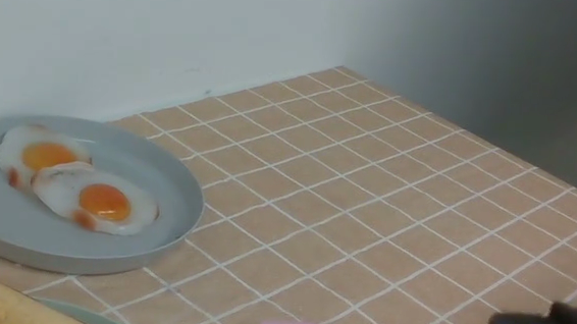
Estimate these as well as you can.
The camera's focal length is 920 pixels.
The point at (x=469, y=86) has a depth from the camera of 119.9 centimetres.
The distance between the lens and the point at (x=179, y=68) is 79.8 centimetres.
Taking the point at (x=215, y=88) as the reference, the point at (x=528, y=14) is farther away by 34.2 centimetres.
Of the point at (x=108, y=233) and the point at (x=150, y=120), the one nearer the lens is the point at (x=108, y=233).
